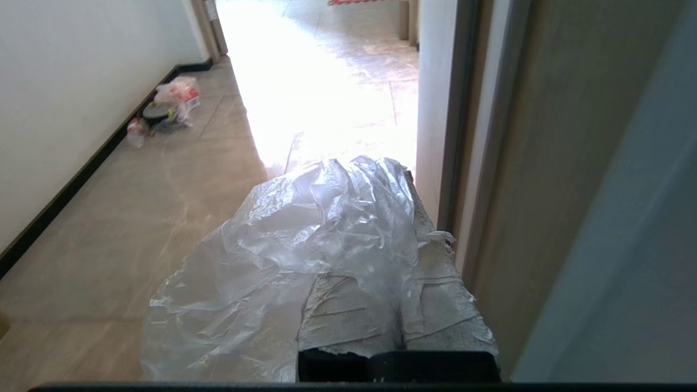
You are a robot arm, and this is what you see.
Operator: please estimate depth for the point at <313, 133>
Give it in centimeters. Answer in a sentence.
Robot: The range from the camera to the point at <313, 133> is 144.6 centimeters.
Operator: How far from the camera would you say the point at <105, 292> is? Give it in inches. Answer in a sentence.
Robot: In camera coordinates, the point at <105, 292> has a depth of 37.3 inches.
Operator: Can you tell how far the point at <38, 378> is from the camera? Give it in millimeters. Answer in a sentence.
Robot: The point at <38, 378> appears at a camera distance of 791 millimeters.
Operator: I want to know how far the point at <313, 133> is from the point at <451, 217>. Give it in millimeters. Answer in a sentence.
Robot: The actual distance between the point at <313, 133> and the point at <451, 217> is close to 1131 millimeters.
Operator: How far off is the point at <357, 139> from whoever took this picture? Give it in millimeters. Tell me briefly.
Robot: The depth of the point at <357, 139> is 1395 millimeters.
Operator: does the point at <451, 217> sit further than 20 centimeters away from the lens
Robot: yep
